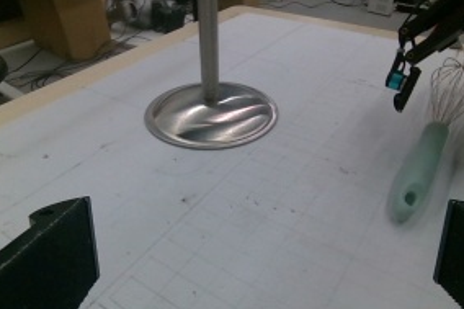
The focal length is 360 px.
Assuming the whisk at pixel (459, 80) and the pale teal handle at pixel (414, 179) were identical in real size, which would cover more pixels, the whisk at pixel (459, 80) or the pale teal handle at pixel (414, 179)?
the pale teal handle
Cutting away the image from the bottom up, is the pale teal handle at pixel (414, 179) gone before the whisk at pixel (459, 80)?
yes
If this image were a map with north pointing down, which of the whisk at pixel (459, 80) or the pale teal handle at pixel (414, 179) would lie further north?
the pale teal handle
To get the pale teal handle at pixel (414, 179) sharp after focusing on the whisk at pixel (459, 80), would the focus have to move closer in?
yes
